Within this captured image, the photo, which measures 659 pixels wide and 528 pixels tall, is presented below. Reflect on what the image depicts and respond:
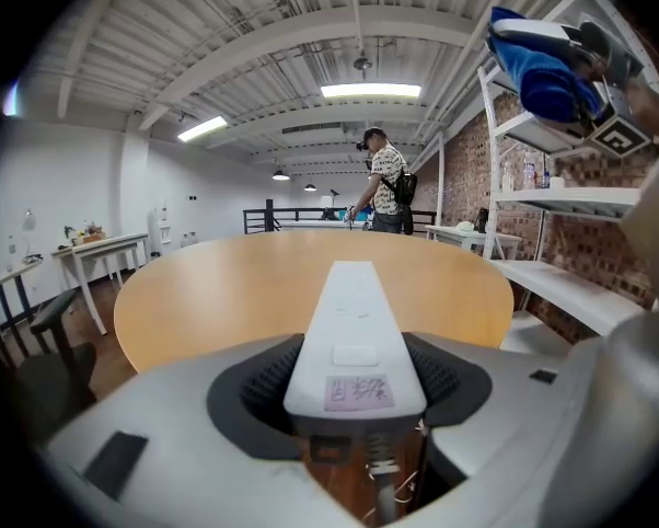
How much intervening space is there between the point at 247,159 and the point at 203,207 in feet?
5.963

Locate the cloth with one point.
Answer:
(547, 72)

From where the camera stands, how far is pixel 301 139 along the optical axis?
120.70 inches

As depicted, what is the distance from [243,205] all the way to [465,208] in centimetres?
481.5

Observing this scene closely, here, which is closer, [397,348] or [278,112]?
[397,348]

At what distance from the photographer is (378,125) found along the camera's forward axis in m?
2.484

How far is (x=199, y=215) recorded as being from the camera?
3.009m

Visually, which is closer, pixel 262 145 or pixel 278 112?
pixel 278 112

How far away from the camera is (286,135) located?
2.818 meters

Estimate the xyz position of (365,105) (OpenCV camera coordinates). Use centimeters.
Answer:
(51.5, -253.8, 195.7)

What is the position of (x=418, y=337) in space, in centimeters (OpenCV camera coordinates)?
(4.6, 4.0, 7.6)

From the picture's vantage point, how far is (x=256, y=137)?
2.973 m

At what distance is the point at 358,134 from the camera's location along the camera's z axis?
2.829m

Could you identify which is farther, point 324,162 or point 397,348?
point 324,162

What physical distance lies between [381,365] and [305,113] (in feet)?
11.331

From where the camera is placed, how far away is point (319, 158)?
12.973ft

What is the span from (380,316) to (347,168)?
468.5 centimetres

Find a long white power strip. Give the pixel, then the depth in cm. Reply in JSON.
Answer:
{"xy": [354, 321], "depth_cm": 10.1}

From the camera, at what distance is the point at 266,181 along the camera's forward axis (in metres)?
4.503
